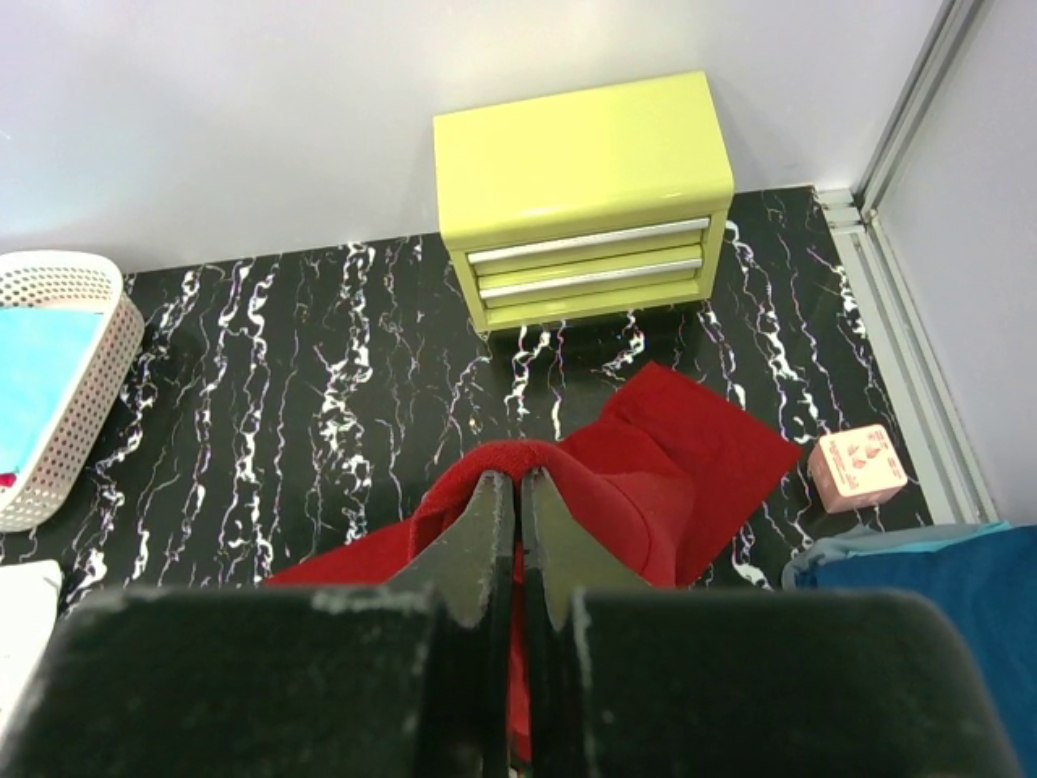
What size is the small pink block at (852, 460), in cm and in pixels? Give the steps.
True span ≈ 7.2 cm
Endpoints: (841, 432), (870, 504)
Apparent span = sqrt((870 - 841)^2 + (504 - 432)^2) = 78 px
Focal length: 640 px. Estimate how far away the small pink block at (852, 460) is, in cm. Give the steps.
Distance from the camera = focal length * true span / apparent span = 640 * 7.2 / 78 = 59.1 cm
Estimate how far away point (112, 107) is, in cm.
64.2
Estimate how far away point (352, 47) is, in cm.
59.8
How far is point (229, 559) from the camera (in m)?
0.669
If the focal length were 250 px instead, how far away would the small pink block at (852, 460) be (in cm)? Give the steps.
Distance from the camera = focal length * true span / apparent span = 250 * 7.2 / 78 = 23.1 cm
